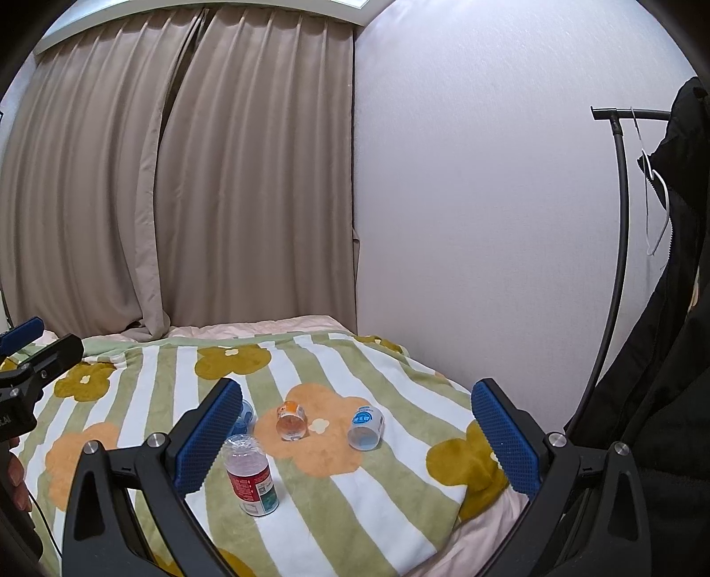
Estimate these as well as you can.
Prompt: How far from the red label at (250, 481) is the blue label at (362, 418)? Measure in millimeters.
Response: 231

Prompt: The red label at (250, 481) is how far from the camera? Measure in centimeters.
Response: 28.0

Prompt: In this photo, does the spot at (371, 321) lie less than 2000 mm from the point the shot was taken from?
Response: yes

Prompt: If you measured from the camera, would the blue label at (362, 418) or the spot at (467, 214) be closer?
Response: blue label at (362, 418)

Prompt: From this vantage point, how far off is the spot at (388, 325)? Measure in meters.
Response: 1.127

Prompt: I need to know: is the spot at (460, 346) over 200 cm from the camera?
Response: no

